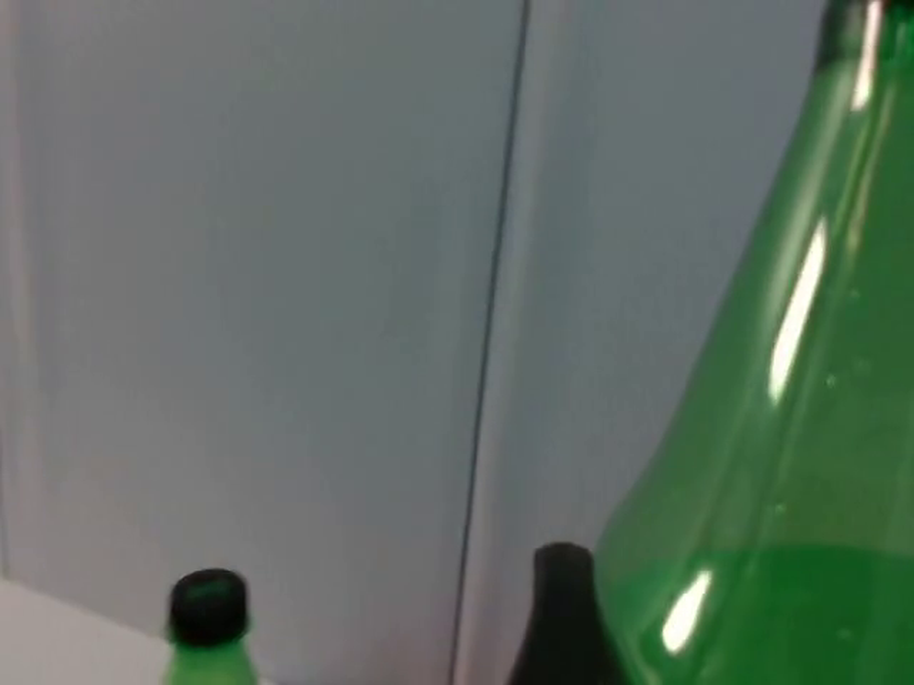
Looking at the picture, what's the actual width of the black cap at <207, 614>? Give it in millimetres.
approx. 27 mm
